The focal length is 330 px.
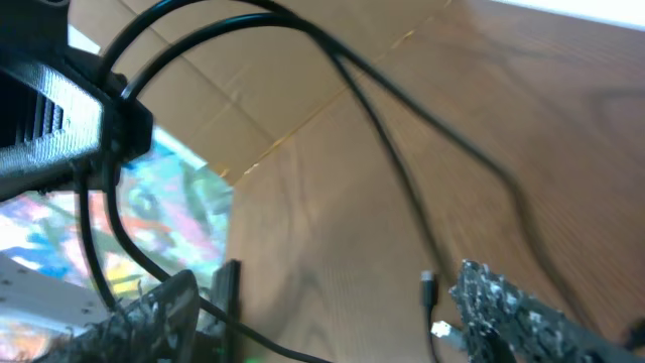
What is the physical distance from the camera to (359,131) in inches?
28.04

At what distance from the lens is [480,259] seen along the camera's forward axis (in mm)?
367

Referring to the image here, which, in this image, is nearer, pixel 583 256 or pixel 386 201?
pixel 583 256

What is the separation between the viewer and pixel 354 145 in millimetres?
691

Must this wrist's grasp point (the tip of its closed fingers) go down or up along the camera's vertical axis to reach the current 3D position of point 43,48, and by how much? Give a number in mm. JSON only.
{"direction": "up", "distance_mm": 84}

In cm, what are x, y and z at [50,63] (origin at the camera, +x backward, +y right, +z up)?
(-11.2, -9.3, 4.0)

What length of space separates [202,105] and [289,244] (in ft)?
1.607

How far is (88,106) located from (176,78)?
82.5 cm

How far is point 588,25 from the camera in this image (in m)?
0.465

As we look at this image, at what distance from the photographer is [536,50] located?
502 mm

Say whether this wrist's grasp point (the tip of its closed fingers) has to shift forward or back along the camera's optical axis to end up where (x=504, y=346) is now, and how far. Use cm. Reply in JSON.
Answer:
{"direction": "back", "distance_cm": 2.5}

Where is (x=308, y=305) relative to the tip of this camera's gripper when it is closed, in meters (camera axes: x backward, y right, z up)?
(-0.407, -0.016, -0.157)

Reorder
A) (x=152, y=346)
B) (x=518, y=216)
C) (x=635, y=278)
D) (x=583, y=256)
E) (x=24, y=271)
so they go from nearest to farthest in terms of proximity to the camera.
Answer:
(x=152, y=346) → (x=635, y=278) → (x=583, y=256) → (x=518, y=216) → (x=24, y=271)

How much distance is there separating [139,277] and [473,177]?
1245 millimetres

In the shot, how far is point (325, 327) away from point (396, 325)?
11.4cm

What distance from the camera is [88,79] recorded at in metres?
0.123

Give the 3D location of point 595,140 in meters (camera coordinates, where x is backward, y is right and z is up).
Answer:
(-0.360, 0.307, 0.044)

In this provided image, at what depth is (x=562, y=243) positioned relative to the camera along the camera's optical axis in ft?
1.055

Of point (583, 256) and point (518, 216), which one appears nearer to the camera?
point (583, 256)

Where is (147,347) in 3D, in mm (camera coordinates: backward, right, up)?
(-66, -35, -34)

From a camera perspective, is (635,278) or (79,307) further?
(79,307)

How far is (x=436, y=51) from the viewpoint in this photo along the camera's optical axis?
0.697 m

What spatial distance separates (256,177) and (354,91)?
361mm

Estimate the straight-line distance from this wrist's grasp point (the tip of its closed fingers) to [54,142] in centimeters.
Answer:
9.9

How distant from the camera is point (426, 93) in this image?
2.059 ft

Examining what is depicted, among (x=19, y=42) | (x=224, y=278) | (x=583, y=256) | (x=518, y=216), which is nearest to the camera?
(x=19, y=42)

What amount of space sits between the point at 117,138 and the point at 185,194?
1.019m
